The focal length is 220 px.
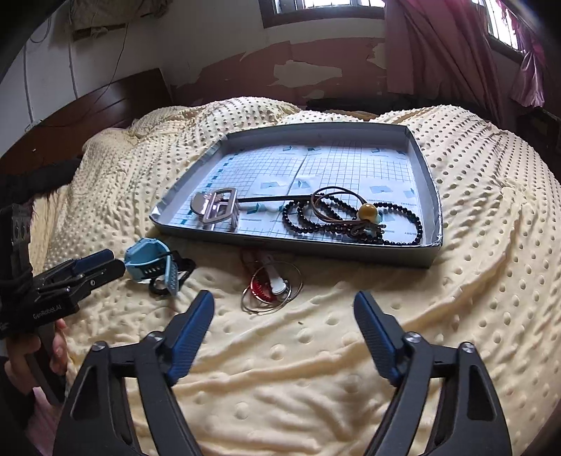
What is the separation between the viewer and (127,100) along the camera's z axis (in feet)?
3.02

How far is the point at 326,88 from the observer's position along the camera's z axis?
0.92 m

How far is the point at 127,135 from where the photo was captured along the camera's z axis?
0.71 metres

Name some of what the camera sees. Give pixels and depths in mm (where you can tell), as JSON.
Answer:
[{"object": "grid-printed sheet", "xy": [316, 161], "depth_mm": 302}, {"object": "black bead necklace", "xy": [351, 218]}, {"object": "amber bead", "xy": [368, 211], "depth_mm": 180}]

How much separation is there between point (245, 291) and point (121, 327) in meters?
0.14

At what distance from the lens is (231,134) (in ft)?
1.29

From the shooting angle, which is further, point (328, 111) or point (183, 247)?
point (328, 111)

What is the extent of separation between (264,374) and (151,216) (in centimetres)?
25.7

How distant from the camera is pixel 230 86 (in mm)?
1094

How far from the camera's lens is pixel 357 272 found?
168mm

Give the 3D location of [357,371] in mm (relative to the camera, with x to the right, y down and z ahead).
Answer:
(46, 82, 108)

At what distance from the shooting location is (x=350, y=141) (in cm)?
32.2

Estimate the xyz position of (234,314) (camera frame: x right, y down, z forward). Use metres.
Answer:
(-0.039, 0.064, 0.168)

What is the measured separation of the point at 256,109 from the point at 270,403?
0.62 metres

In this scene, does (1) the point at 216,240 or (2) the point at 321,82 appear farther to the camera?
(2) the point at 321,82

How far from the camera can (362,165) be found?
272mm

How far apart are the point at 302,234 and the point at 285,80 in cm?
114.8
